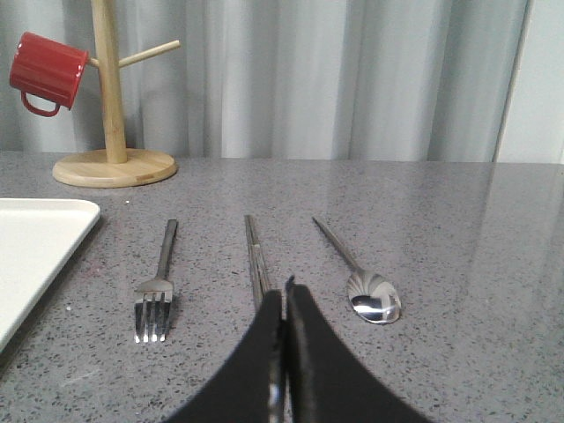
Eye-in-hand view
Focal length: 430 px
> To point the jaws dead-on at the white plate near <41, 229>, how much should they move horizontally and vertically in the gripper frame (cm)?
Move the gripper 22.1 cm to the left and 9.3 cm down.
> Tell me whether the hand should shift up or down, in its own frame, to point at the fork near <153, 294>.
In the gripper's own frame, pointing straight at the fork near <153, 294> requires the gripper to move down.
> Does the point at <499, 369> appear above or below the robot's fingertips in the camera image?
In the camera image, the point at <499, 369> is below the robot's fingertips.
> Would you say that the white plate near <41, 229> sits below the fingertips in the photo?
No.
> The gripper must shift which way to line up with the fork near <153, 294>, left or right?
From what I can see, left.
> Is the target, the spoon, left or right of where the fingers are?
Going by the photo, right.
